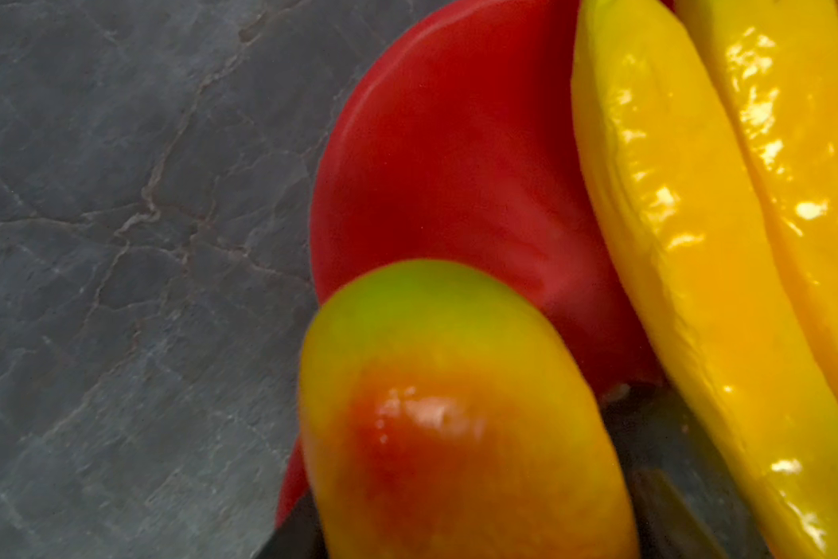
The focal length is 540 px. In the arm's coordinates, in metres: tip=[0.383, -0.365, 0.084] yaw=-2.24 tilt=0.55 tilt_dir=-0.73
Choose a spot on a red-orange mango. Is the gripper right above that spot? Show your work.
Red-orange mango: at (450, 435)
Going straight down, the gripper lands at: (470, 512)
Offset right in the image ≈ -0.004 m
Offset up in the image ≈ 0.021 m
Image right, in the arm's axes = (cos(yaw), sin(yaw)) = (cos(-2.24), sin(-2.24)) = (-0.620, -0.784)
Image up, in the arm's axes = (-sin(yaw), cos(yaw)) = (0.784, -0.620)
Move = offset right × image right + offset up × image up = -0.004 × (-0.620, -0.784) + 0.021 × (0.784, -0.620) = (0.019, -0.010) m
New position = tip + move = (0.383, -0.365) + (0.019, -0.010) = (0.402, -0.375) m
Length of the move = √(0.019² + (-0.010)²) = 0.021 m
Lined up (within 0.02 m)? 0.021 ≥ 0.02, so no
